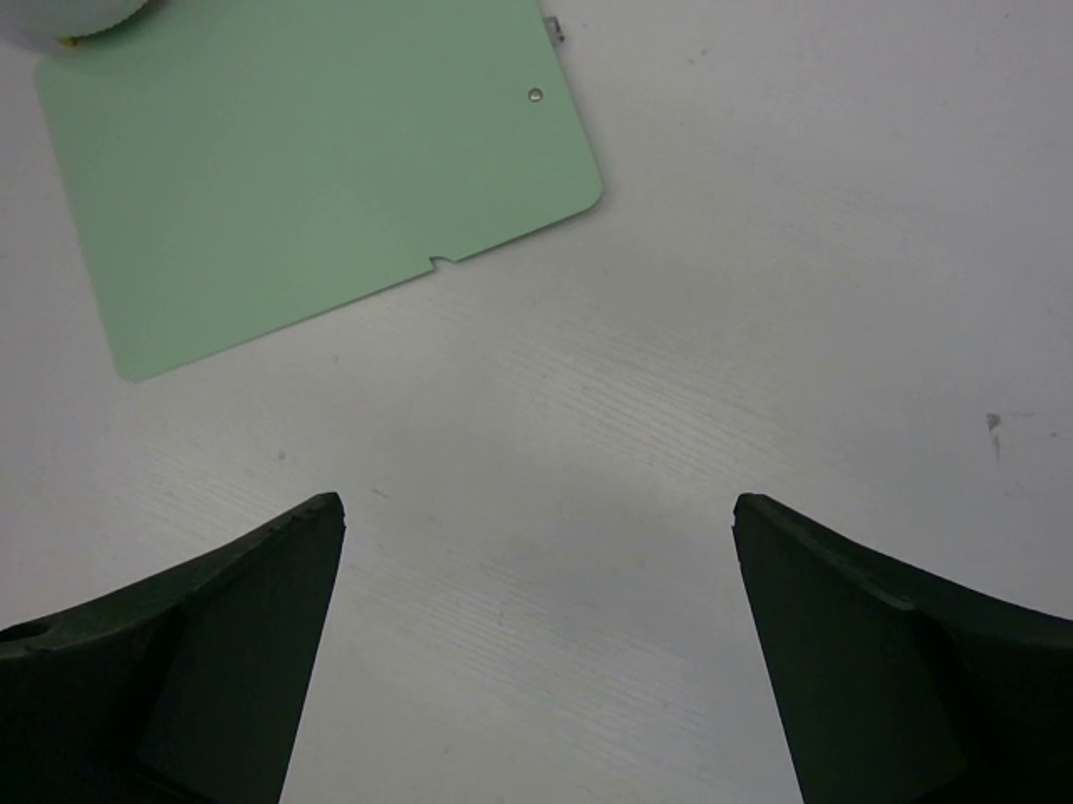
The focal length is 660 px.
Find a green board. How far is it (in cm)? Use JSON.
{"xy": [274, 159], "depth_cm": 39.3}
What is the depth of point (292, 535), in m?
0.120
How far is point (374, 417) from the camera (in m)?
0.377
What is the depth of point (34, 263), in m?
0.402
